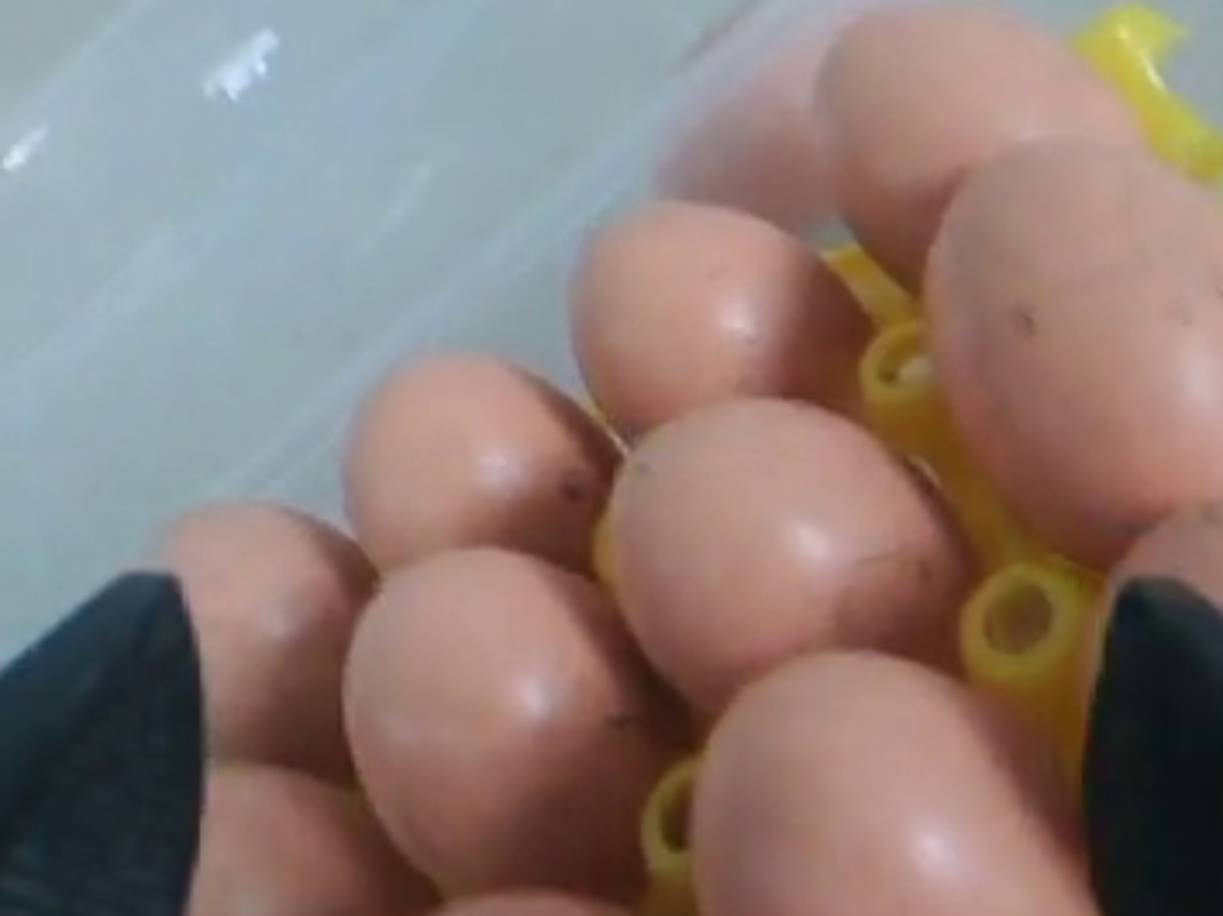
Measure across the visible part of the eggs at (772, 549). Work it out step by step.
True size ~ 4.4 cm
Edge pixels: (609, 588), (941, 510)
Apparent size = sqrt((941 - 609)**2 + (588 - 510)**2) = 341 px
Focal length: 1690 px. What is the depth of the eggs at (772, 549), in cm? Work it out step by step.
Depth = focal length * true size / apparent size = 1690 * 4.4 / 341 = 21.8 cm
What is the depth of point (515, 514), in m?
0.261
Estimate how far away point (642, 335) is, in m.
0.250
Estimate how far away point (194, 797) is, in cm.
11.7
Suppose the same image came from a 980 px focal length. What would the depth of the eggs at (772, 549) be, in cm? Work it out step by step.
Depth = focal length * true size / apparent size = 980 * 4.4 / 341 = 12.6 cm
